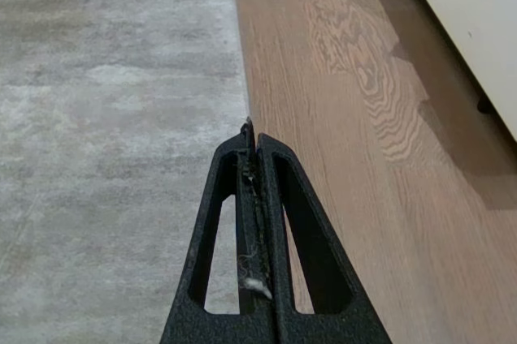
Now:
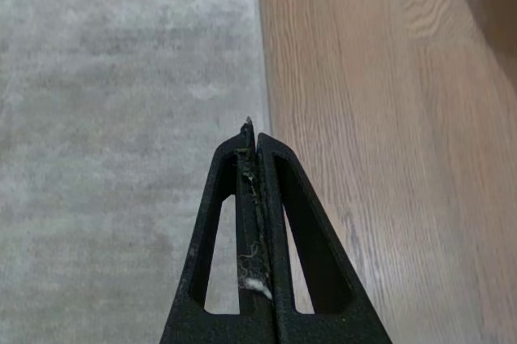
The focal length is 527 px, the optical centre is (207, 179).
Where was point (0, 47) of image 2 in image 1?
[26, 173]
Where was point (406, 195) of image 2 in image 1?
[394, 295]
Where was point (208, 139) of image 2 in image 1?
hidden
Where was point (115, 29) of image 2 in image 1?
[128, 158]
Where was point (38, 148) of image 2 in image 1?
[56, 259]
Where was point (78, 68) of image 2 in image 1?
[94, 190]
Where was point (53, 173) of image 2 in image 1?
[68, 280]
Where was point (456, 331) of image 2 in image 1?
out of view
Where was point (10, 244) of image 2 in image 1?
out of view
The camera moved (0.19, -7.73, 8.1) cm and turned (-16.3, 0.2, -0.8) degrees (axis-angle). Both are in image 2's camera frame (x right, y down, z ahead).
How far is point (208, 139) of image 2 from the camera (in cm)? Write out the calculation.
In image 1: hidden, so can't triangulate
Estimated depth ≈ 80.7 cm
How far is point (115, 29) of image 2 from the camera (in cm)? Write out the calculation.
In image 1: (128, 158)
Lens distortion: small
Without the rotation = (128, 158) rotated by (16.3, -0.2, 0.8) degrees = (123, 1)
Parallax in y = 1 - 29 = -28 px
Pixels from centre = 1 - 179 = -178 px
Depth = (focal length · move down - pixels from centre · move ahead) / parallax = (527 · (-7.73) - (-178) · 8.1) / (-28) = (-4073.71 - (-1441.8)) / (-28) = -2631.91 / (-28) = 94.0 cm
